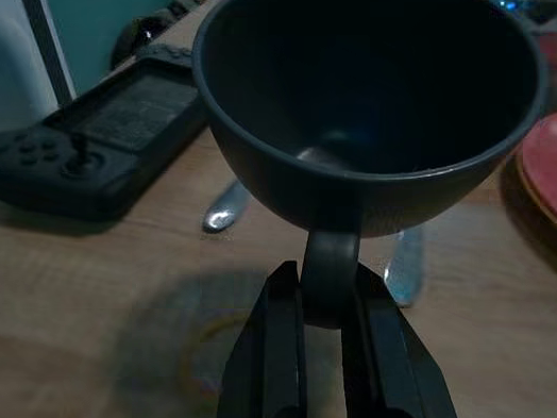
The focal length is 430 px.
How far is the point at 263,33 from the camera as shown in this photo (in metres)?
0.132

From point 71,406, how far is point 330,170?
124 millimetres

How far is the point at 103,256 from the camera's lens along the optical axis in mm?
195

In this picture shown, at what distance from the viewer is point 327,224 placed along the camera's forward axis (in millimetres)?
91

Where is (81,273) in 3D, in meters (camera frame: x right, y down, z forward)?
(-0.087, 0.029, 0.186)

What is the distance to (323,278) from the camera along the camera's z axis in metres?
0.087

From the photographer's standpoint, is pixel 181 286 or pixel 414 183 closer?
pixel 414 183

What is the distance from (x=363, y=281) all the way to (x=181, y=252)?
0.414ft

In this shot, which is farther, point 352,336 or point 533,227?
point 533,227

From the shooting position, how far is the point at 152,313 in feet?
0.569

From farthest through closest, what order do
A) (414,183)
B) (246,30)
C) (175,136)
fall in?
(175,136) > (246,30) > (414,183)

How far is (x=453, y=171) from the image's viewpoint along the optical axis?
0.270 feet

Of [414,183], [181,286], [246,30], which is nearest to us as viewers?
[414,183]

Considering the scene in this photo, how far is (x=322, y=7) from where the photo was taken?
0.447ft

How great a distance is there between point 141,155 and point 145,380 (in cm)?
12.0

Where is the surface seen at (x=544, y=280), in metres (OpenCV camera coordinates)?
(0.122, 0.033, 0.197)

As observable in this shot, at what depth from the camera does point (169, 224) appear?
0.215 metres

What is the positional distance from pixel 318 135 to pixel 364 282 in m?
0.085

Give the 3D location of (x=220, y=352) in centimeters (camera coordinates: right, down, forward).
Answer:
(-2.2, 5.5, 16.1)

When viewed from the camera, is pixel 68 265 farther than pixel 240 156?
Yes

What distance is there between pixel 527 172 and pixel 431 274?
9.8 centimetres

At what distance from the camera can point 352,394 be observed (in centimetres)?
7.9
